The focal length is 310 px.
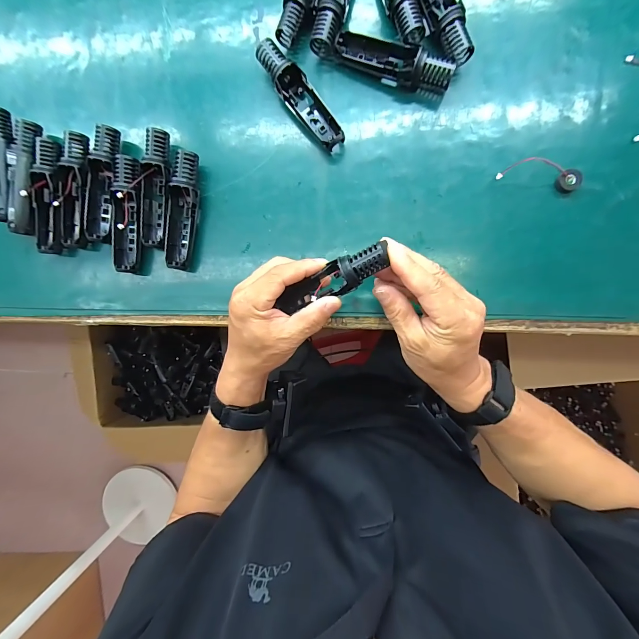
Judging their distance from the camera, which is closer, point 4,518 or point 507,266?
point 507,266

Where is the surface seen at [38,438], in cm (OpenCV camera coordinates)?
(-128.2, 54.4, 143.7)

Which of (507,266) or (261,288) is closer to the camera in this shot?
(261,288)

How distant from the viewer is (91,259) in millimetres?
375

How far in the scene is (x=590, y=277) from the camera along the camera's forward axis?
1.047 ft

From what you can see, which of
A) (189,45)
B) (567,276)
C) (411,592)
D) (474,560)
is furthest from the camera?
(189,45)

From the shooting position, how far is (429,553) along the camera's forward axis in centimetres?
21.6

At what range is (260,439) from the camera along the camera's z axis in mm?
353

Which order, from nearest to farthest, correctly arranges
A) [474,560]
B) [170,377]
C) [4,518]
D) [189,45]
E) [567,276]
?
[474,560]
[567,276]
[189,45]
[170,377]
[4,518]

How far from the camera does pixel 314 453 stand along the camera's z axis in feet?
1.141

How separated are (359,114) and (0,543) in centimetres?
203.9

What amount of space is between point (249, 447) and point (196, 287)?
7.42 inches

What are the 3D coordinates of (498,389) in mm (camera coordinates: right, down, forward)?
(165, 64, 290)

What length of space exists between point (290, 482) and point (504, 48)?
0.484 m

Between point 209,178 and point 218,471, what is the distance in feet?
1.053

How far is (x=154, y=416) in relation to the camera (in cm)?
90.1

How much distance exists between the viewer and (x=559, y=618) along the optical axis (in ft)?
0.576

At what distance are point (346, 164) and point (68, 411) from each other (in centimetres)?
185.4

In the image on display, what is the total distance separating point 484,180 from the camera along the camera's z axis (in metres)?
0.326

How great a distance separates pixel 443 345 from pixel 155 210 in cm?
33.2

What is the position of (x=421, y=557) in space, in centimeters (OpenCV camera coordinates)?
(6.9, 16.1, 21.3)

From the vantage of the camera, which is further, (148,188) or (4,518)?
(4,518)

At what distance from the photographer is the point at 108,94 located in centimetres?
36.4
